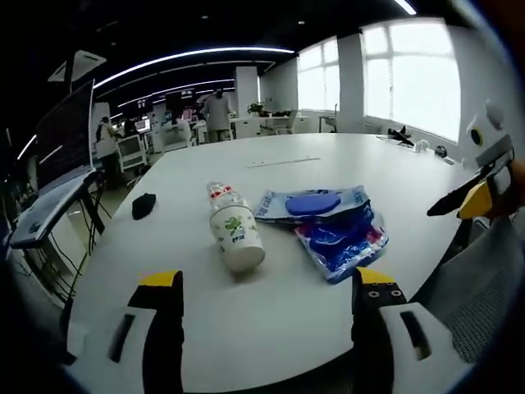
<question>In a horizontally flipped copy of this photo, which side of the blue packet located at 341,244 would the white paper cup be on: right or left?</question>
<answer>right</answer>
<question>If a sheet slid horizontally across the camera's lens and covered the blue packet located at 341,244 before the white paper cup, which side did it come in from, left or right?</question>
<answer>right</answer>
